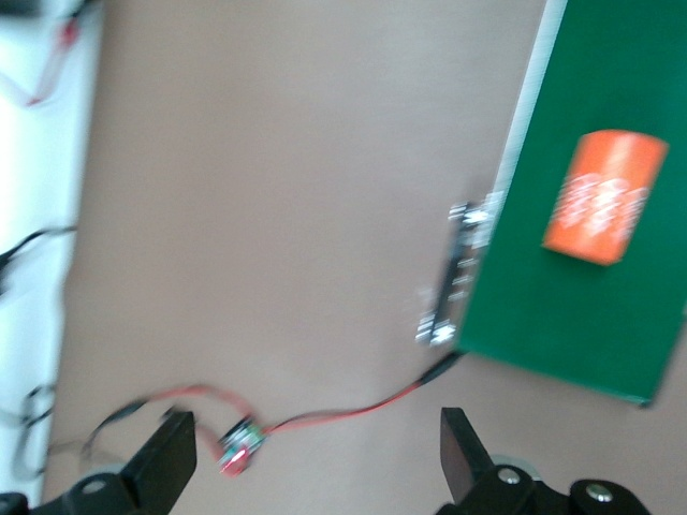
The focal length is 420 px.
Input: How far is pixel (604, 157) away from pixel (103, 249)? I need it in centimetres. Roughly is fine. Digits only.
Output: 52
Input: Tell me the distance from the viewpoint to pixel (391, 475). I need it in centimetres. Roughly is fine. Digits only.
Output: 44
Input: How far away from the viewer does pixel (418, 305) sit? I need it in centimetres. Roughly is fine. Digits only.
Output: 41
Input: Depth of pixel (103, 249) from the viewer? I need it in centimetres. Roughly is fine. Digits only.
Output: 49
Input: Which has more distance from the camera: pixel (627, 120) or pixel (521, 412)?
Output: pixel (521, 412)
